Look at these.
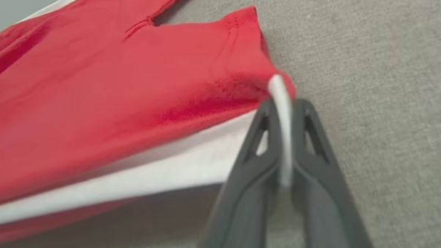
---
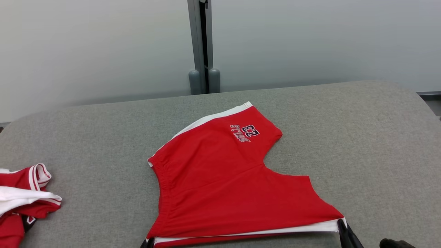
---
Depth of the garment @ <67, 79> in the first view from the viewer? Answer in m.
Maybe 0.242 m.
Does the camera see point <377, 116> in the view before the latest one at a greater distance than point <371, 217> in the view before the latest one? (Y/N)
Y
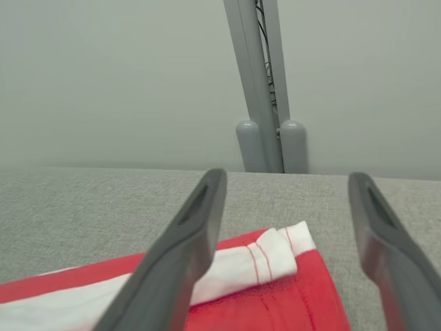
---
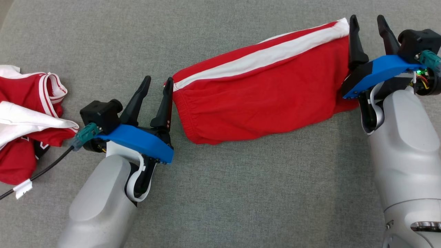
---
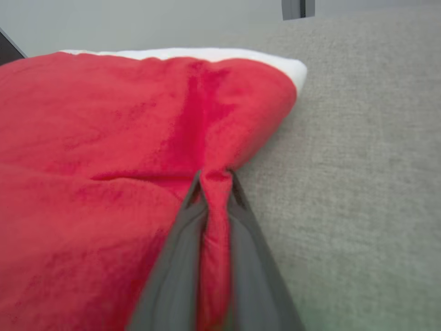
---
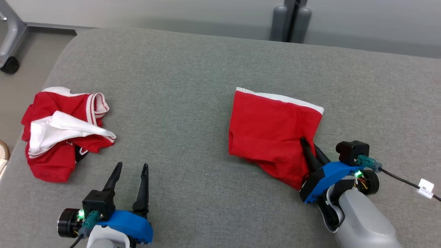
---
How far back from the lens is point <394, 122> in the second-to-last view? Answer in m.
The depth is 0.104 m.
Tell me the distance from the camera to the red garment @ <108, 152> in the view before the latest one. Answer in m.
Maybe 0.098 m.
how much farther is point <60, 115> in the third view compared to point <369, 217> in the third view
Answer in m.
Point <60, 115> in the third view sits 0.534 m further back.
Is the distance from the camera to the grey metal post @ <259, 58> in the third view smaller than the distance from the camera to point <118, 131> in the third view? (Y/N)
Y
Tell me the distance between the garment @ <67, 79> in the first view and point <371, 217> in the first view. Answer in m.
roughly 0.200 m
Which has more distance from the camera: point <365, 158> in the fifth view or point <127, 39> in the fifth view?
Point <127, 39> in the fifth view is farther.
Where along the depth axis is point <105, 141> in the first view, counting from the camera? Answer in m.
Point <105, 141> in the first view sits about 0.170 m away.
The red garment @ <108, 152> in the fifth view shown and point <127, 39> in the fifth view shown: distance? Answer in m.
~0.682 m
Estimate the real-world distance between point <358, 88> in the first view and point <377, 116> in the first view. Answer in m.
My estimate is 0.019 m.
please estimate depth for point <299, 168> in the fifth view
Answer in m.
Roughly 0.104 m.
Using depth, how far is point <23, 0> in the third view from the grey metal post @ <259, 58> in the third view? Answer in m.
Best guess: 0.328 m.
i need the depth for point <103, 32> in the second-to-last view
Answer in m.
Looks like 0.638 m.
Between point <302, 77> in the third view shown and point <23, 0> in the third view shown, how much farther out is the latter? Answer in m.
Roughly 0.065 m farther from the camera.
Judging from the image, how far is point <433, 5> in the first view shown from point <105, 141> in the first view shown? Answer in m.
Approximately 0.173 m.
